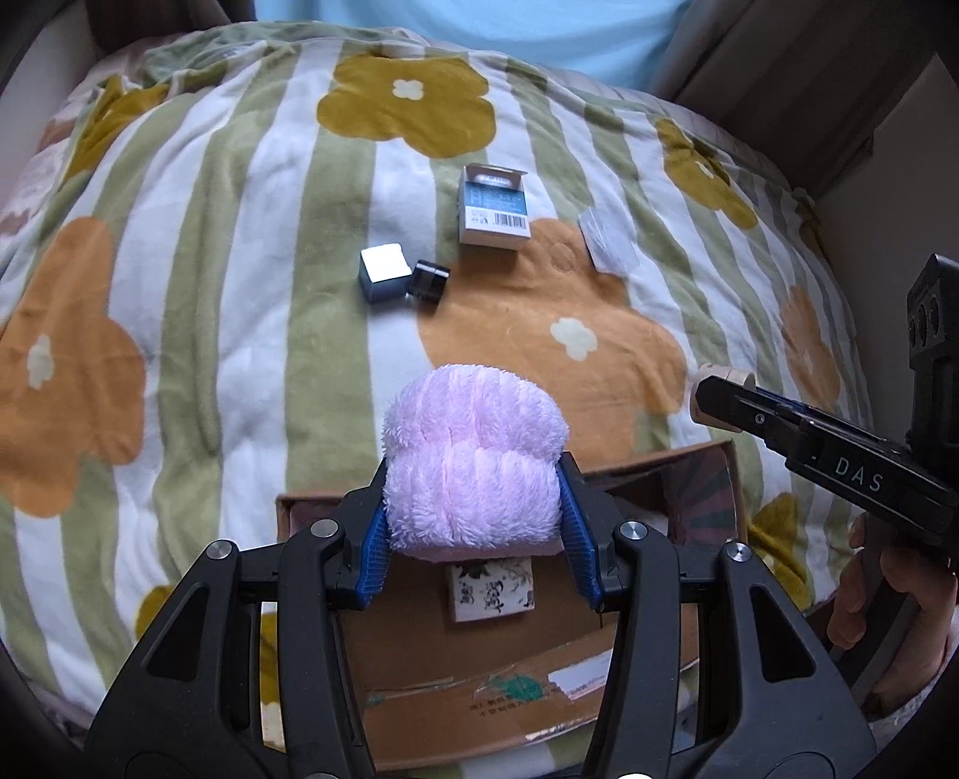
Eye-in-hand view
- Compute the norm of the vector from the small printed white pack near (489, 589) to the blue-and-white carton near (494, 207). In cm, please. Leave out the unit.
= 33.3
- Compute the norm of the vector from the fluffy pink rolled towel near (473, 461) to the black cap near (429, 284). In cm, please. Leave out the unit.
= 24.8
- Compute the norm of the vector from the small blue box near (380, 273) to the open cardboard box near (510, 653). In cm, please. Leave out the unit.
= 33.4
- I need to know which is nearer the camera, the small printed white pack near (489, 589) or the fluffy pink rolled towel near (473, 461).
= fluffy pink rolled towel
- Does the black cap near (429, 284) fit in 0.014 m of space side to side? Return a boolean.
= False
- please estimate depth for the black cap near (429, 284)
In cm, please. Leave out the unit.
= 31.9
